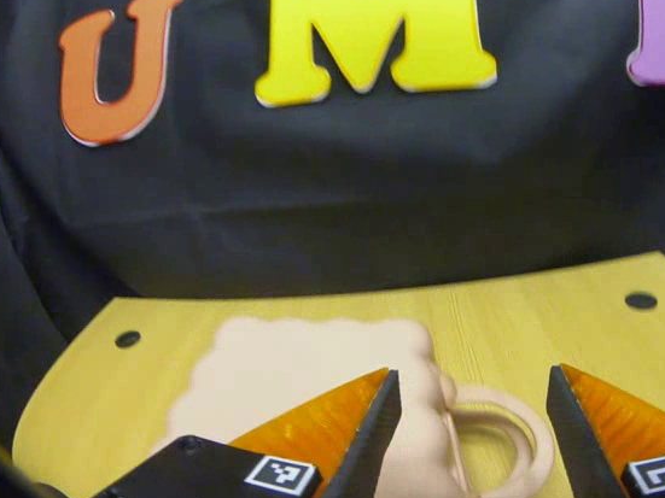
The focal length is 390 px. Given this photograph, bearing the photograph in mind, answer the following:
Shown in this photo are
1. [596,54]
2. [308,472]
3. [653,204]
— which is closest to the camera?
[308,472]

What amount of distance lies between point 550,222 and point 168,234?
2.115 ft

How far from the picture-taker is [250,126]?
535mm

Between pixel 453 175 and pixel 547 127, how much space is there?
163 mm

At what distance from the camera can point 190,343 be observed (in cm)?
56.9

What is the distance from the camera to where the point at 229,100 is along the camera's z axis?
52.3 centimetres

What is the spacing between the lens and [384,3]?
0.42 metres

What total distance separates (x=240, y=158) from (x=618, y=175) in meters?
0.59

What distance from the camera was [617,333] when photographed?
0.40 metres

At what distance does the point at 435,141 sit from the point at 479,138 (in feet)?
0.21

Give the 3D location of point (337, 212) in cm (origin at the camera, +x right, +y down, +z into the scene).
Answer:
(0.6, -6.0, 57.3)

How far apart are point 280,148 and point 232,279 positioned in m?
0.26

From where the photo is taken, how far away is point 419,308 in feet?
1.87

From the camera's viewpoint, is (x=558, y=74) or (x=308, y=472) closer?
(x=308, y=472)

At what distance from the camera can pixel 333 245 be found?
600mm

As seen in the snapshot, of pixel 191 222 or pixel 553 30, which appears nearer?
pixel 553 30

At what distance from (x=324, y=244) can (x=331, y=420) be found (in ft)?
1.62

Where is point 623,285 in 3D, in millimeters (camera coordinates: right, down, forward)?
(451, 79, 484)

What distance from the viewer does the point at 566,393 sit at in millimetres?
103

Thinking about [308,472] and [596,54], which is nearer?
[308,472]

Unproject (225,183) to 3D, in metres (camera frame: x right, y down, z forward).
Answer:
(-0.172, -0.106, 0.581)

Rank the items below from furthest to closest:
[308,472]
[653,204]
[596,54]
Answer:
[653,204] → [596,54] → [308,472]

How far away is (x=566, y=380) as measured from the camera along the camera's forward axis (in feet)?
0.36
